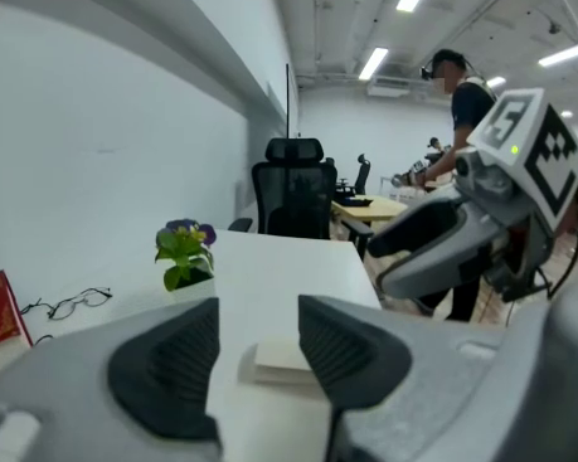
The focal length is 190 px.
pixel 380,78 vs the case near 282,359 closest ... case near 282,359
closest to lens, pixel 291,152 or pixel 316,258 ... pixel 316,258
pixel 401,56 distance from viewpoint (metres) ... 2.447
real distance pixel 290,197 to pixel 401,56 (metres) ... 3.807
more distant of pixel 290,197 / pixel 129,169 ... pixel 290,197
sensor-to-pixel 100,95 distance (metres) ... 0.224
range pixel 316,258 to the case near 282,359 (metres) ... 0.313
